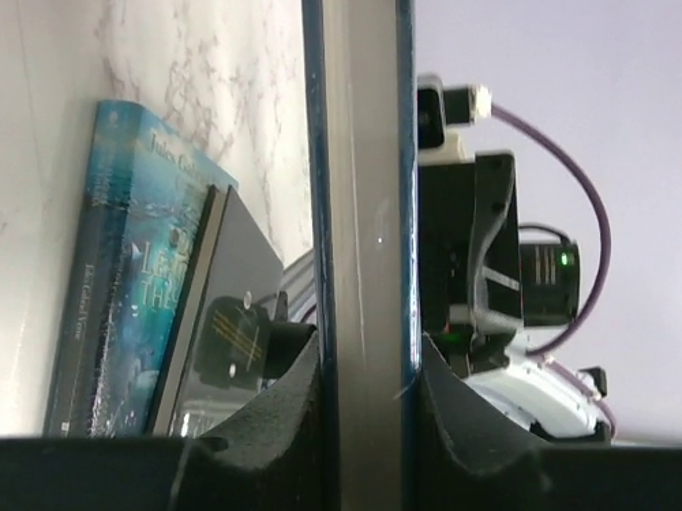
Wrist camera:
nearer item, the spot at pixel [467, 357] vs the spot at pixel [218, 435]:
spot at pixel [218, 435]
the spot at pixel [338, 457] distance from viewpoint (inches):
4.2
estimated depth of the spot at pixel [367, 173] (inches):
3.8
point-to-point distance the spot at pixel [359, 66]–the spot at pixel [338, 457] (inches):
2.9
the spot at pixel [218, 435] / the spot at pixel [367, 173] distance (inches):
2.0
